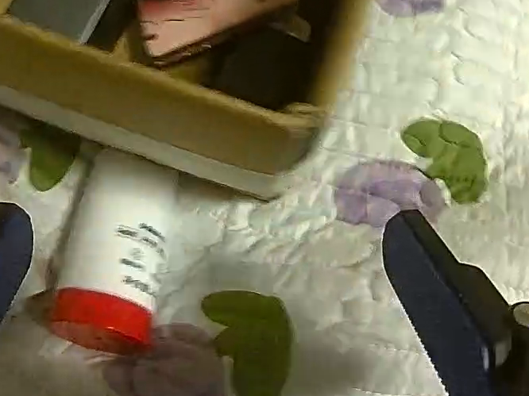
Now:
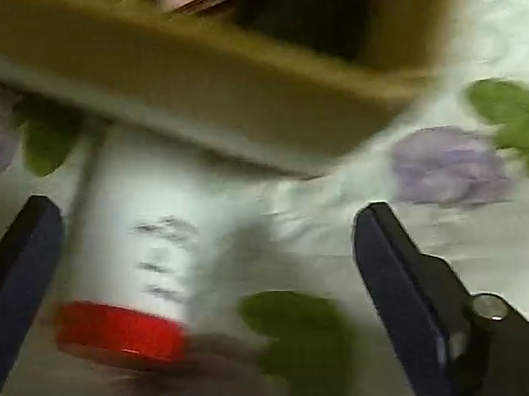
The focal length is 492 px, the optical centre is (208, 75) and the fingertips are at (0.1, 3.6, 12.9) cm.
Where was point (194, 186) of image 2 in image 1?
[170, 203]
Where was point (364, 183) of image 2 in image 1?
[312, 206]
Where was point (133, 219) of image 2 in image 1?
[119, 225]
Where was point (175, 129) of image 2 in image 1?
[156, 156]
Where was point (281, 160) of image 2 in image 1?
[241, 184]
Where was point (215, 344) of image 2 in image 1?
[179, 332]
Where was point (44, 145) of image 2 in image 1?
[45, 165]
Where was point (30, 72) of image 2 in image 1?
[36, 104]
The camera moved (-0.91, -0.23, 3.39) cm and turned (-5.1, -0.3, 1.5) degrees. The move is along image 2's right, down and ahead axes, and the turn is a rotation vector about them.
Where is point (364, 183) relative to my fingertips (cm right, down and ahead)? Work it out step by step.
In image 1: (312, 206)
Lens distortion: too large to triangulate
Estimated depth ≈ 16.1 cm
Right of the camera ≈ 5.4 cm
Down from the camera ≈ 3.8 cm
From the fingertips = (right, down, depth) − fingertips = (5.4, 3.8, 16.1) − (0.1, 3.6, 12.9) = (5.3, 0.2, 3.2) cm
If I closed now, would that point be between the fingertips? no
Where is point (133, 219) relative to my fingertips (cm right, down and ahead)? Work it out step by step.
In image 1: (119, 225)
Lens distortion: too large to triangulate
Estimated depth ≈ 13.3 cm
Right of the camera ≈ -2.1 cm
Down from the camera ≈ 4.1 cm
From the fingertips = (right, down, depth) − fingertips = (-2.1, 4.1, 13.3) − (0.1, 3.6, 12.9) = (-2.2, 0.5, 0.4) cm
If I closed now, would that point be between the fingertips? maybe
